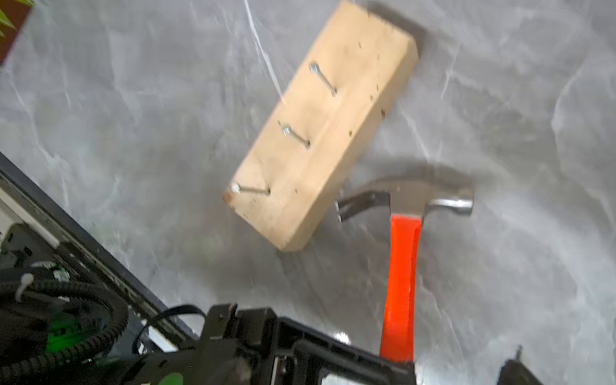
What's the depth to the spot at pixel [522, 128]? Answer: 26.3 centimeters
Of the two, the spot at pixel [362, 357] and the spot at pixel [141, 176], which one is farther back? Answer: the spot at pixel [141, 176]
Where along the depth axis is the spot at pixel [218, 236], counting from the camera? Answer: 37.9 centimeters
